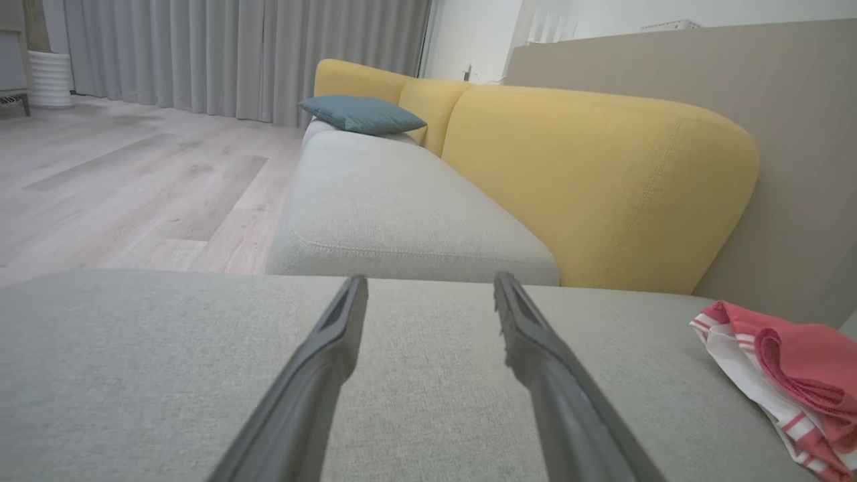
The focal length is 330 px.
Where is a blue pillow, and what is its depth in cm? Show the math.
Pixel: (370, 116)
Opposite edges: (298, 104), (425, 125)
Span in pixels = √((425 − 298)² + (125 − 104)²) = 129 px
Actual span ≈ 65.3 cm
Depth = focal length × actual span / span in pixels = 330 × 65.3 / 129 = 167.0 cm
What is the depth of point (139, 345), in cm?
23.6
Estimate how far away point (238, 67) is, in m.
2.930
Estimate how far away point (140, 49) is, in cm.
267.2
